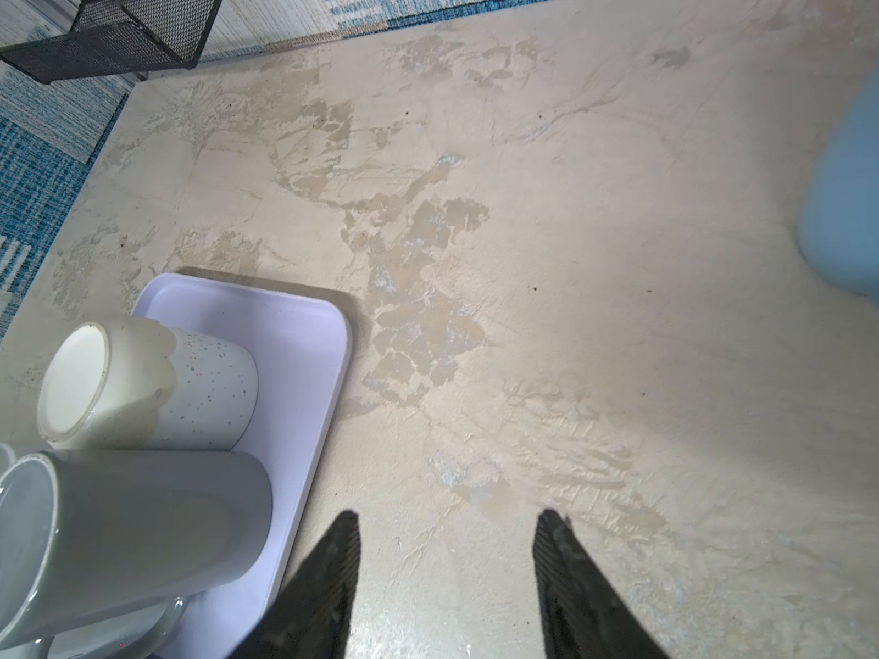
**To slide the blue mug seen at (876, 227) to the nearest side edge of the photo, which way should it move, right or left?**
Right.

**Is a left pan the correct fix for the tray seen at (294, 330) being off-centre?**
Yes.

